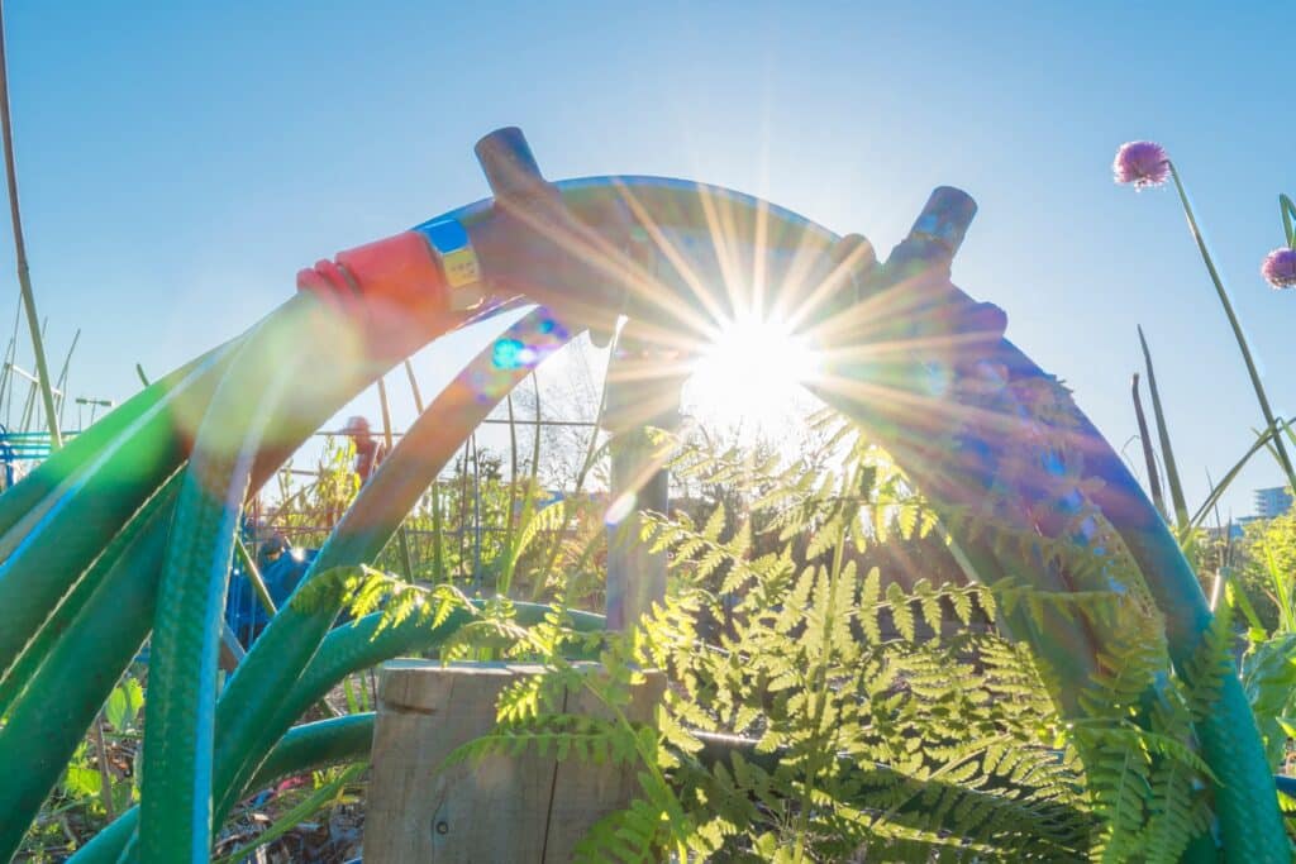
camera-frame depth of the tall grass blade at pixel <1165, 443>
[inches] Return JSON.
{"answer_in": 39.3}
